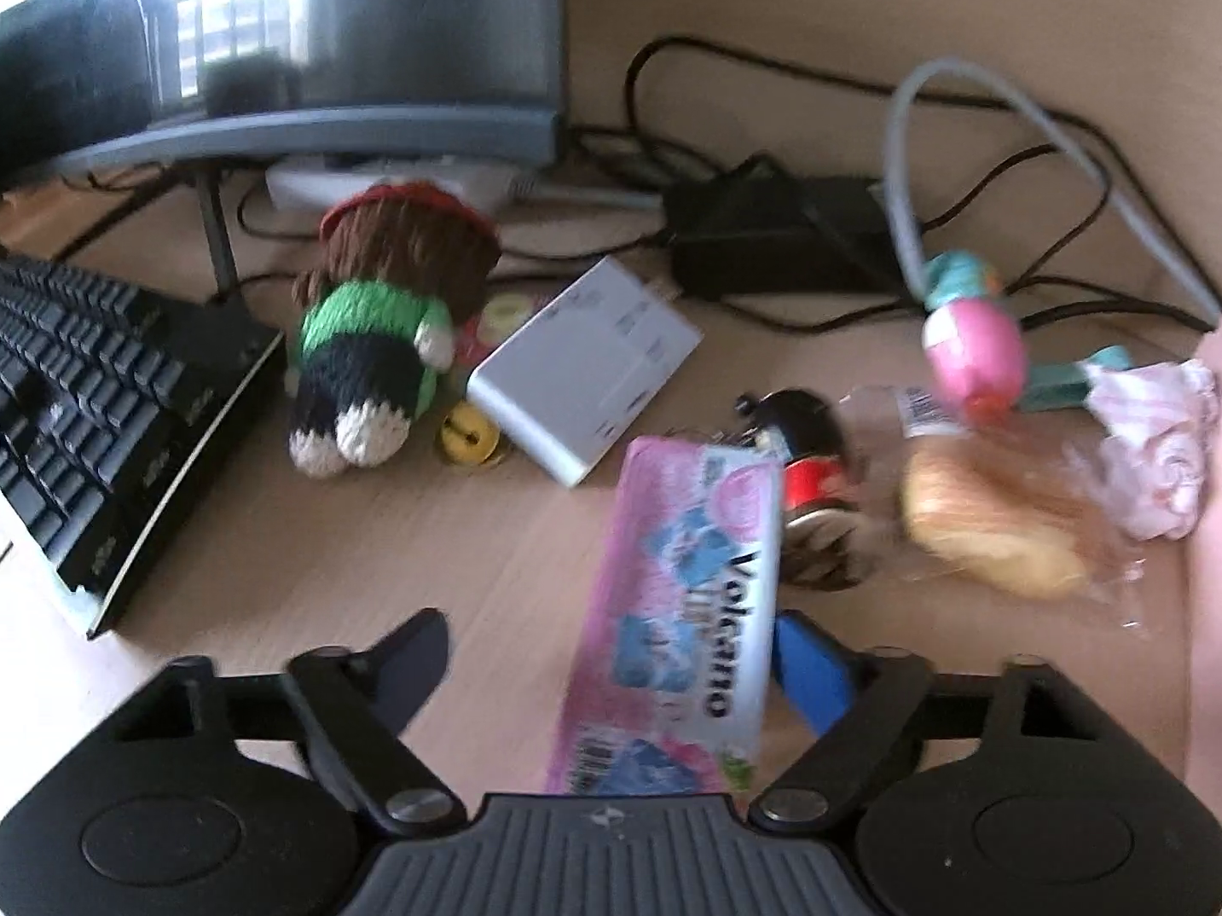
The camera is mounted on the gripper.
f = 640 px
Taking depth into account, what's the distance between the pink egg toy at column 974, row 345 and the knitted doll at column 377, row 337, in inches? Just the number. 8.0
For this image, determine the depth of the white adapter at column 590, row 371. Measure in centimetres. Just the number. 20.7
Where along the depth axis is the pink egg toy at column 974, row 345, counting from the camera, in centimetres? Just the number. 19.2
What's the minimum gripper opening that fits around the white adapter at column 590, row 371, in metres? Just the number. 0.048
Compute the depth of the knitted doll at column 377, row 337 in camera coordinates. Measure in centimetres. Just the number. 19.8
